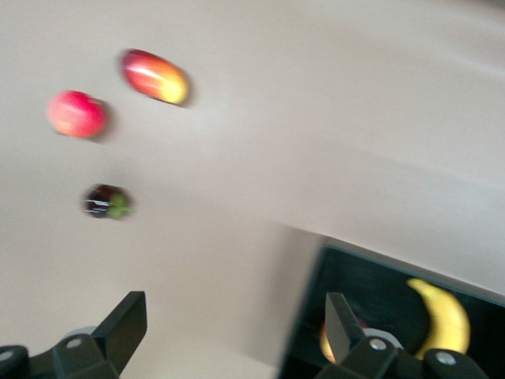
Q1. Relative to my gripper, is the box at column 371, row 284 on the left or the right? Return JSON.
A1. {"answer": "right"}

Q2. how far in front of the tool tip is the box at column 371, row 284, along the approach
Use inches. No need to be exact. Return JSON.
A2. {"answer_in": 13}

